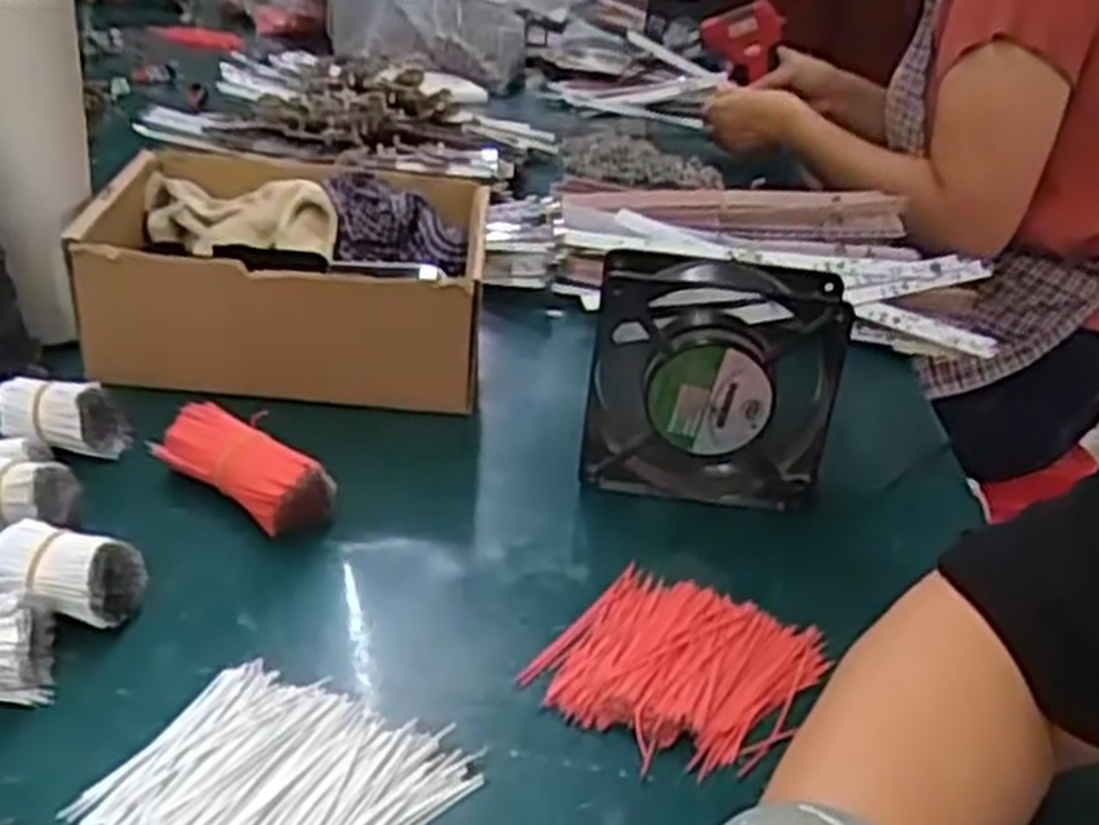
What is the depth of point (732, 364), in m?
0.533
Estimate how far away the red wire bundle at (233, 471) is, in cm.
51.8
